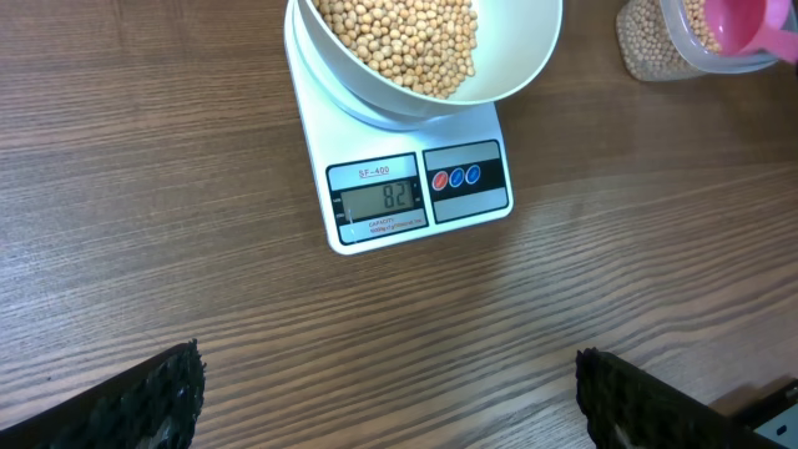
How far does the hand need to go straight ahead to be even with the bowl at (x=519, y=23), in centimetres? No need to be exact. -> 24 centimetres
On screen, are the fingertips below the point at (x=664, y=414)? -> no
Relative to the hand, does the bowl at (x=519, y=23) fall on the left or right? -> right
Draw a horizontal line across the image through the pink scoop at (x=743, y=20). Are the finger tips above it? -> no
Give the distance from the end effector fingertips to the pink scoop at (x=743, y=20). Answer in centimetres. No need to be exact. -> 44 centimetres
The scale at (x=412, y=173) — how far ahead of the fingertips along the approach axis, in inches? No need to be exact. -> 8 inches
